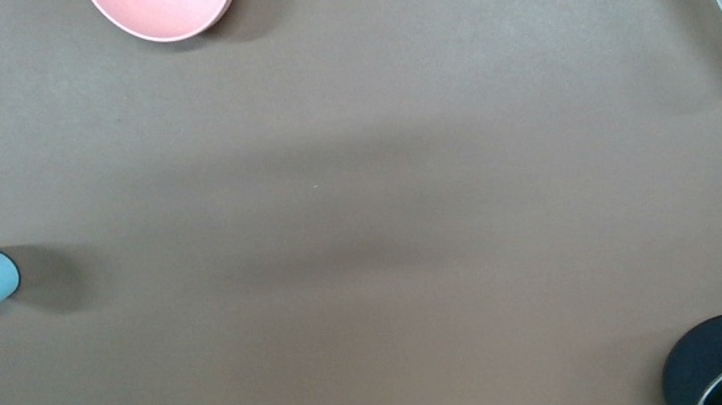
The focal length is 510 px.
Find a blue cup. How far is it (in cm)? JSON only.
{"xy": [9, 278], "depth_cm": 55.4}
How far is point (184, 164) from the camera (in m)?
0.524
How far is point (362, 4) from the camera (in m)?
0.471
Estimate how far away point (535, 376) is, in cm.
58.5
